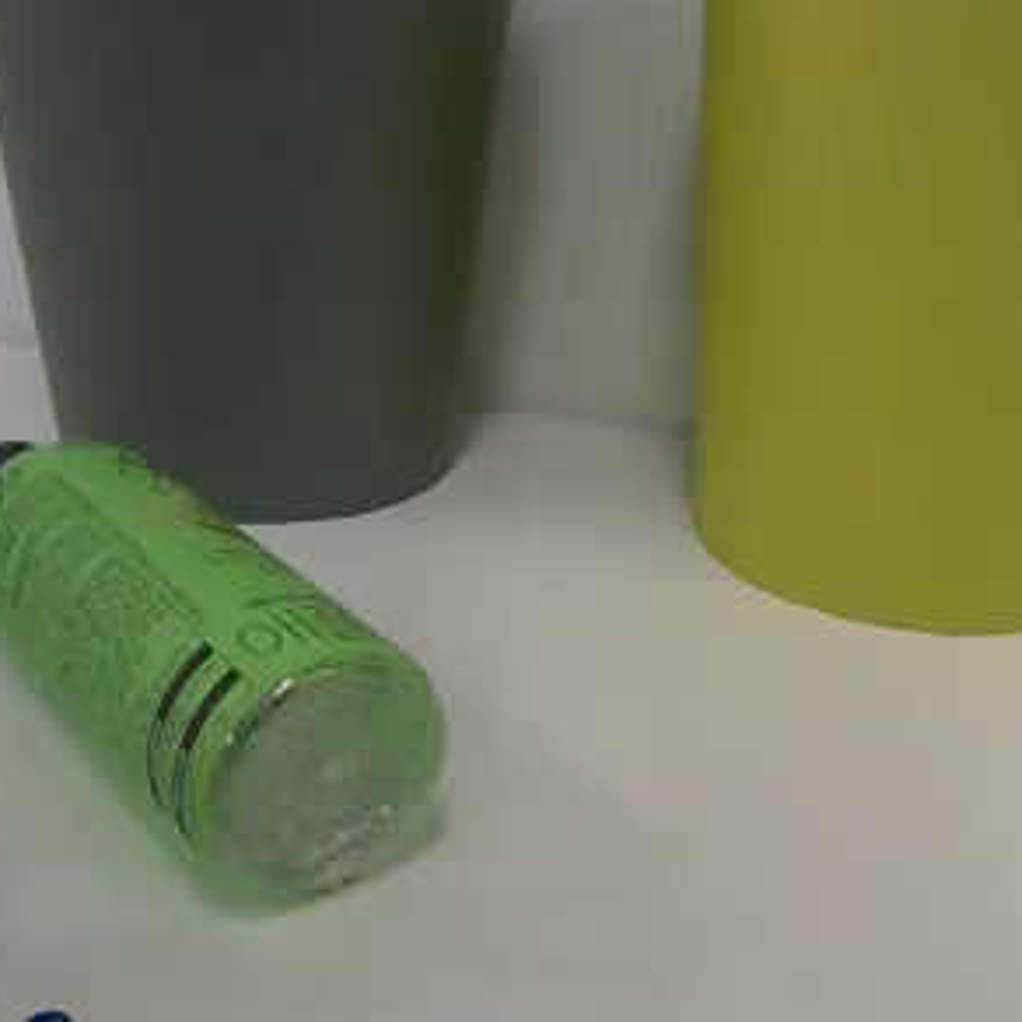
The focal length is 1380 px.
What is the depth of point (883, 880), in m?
0.344
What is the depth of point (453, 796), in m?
0.362
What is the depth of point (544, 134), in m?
0.591
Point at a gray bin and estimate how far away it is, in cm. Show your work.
Location: (246, 134)
Endpoints: (0, 142), (480, 189)
Size in pixels = √((480 − 0)² + (189 − 142)²) = 482 px
Physical size ≈ 16.6 cm
Depth = focal length × physical size ÷ size in pixels = 1380 × 16.6 ÷ 482 = 47.5 cm
